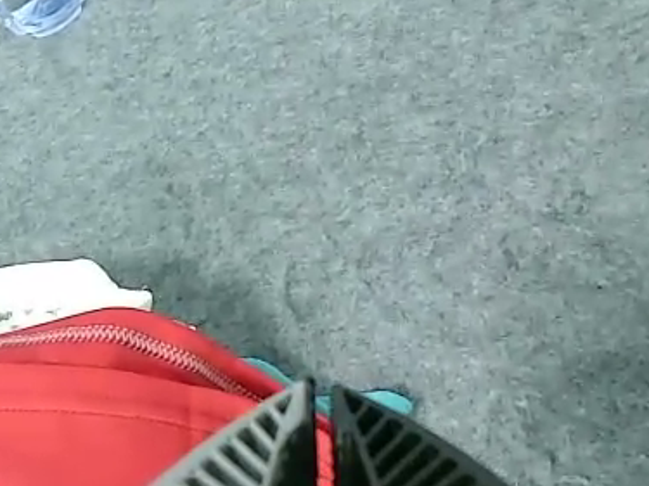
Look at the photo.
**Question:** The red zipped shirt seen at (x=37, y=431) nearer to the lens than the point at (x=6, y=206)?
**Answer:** yes

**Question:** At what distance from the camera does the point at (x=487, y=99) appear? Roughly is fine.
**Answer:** roughly 39 centimetres

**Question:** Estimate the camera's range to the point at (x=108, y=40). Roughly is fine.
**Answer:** roughly 49 centimetres

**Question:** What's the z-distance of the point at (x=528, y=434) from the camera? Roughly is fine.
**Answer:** roughly 31 centimetres

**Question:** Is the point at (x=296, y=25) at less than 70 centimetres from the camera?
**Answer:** yes

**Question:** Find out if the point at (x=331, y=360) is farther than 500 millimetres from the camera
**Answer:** no

